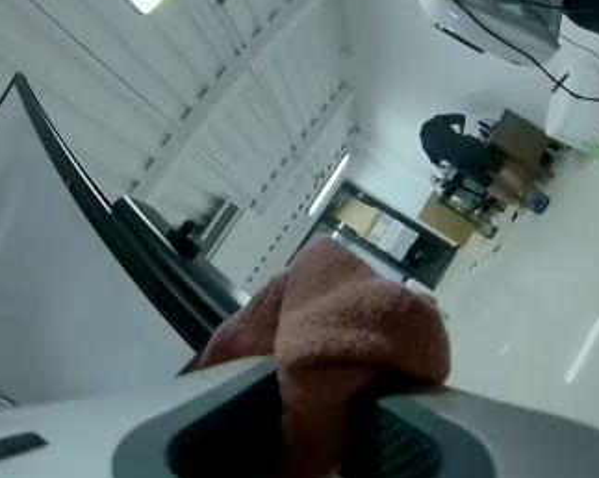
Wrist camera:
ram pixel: Not in the image.
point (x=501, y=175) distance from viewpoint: 2.40 metres.
